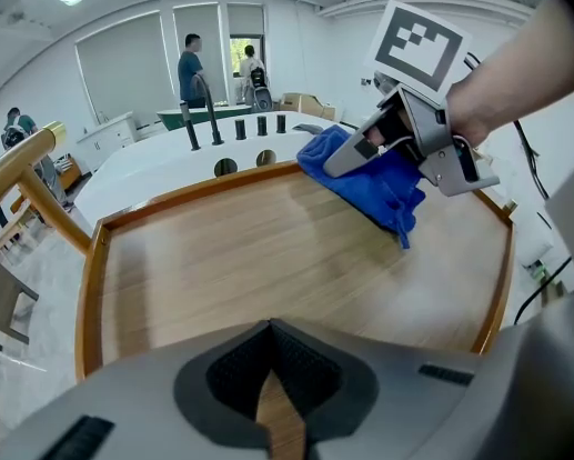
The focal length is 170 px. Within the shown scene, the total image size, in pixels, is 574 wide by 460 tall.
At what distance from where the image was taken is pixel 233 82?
2.647 meters

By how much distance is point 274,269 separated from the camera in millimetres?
135

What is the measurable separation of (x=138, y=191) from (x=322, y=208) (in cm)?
74.7

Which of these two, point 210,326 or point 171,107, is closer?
point 210,326

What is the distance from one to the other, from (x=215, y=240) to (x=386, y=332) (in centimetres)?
16.3

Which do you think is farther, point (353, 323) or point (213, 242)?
point (213, 242)

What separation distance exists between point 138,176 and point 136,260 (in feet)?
2.058

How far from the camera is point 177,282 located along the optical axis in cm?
11.7

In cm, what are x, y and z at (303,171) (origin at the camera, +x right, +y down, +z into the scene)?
(2.4, -8.3, 23.6)

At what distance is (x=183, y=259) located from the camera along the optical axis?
132 mm

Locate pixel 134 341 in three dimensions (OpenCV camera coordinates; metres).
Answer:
(-0.111, 0.083, 0.080)

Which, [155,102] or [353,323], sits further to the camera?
[155,102]

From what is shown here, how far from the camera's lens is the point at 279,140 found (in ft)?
2.442

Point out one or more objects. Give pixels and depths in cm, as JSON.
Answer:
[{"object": "cloth", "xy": [380, 185], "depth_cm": 16.5}]

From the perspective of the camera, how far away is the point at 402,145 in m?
0.142

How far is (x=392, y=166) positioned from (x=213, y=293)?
0.206 m

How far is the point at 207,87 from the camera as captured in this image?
19.12 inches

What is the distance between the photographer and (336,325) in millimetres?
109
